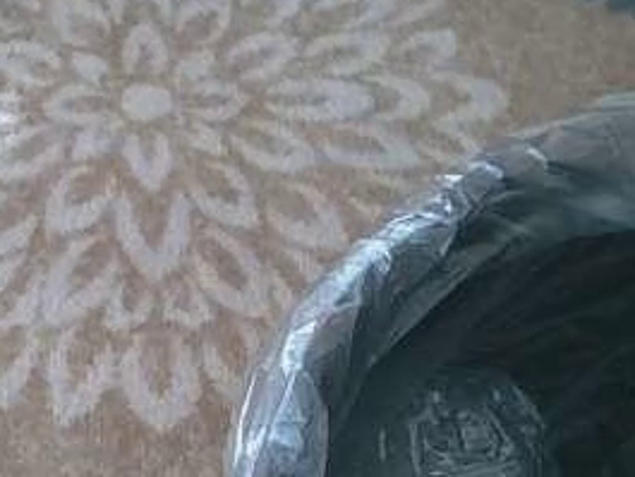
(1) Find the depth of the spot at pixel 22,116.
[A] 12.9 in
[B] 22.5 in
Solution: B
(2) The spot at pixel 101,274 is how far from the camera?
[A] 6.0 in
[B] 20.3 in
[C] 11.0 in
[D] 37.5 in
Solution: B
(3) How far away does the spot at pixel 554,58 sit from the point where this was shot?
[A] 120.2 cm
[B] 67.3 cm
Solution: B
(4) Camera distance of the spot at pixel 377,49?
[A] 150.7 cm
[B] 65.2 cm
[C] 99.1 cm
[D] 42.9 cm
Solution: B
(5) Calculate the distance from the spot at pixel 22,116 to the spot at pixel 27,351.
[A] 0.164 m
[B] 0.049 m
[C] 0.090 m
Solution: A
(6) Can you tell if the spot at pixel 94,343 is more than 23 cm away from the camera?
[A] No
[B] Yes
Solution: B
